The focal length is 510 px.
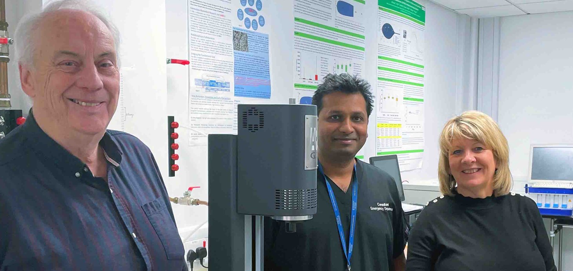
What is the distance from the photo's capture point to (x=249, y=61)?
270 cm

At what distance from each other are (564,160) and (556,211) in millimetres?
661

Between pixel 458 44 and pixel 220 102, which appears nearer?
pixel 220 102

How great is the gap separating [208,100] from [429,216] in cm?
119

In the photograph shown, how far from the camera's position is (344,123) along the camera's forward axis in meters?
1.67

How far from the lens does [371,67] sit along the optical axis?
382 centimetres

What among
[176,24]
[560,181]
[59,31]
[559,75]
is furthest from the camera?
[559,75]

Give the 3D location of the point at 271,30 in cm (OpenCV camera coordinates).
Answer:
(-8, -59, 286)

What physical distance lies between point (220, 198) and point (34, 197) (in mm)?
388

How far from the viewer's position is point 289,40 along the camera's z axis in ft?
9.80

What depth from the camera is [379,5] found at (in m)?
3.91

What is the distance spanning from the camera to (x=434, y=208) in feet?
5.92

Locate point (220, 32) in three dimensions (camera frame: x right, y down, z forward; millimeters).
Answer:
(-328, -511, 2521)

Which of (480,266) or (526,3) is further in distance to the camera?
(526,3)

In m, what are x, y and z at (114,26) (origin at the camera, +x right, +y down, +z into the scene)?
(-0.41, -0.26, 1.22)

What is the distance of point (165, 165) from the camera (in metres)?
1.89

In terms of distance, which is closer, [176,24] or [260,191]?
[260,191]

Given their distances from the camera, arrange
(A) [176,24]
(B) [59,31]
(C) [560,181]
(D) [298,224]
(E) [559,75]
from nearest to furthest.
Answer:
(B) [59,31]
(D) [298,224]
(A) [176,24]
(C) [560,181]
(E) [559,75]

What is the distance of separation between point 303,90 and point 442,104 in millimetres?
2287

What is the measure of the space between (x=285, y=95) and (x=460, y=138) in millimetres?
1351

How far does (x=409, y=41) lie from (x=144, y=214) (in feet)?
11.6

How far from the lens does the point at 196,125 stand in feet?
7.84

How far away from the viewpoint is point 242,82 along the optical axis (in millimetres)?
2645
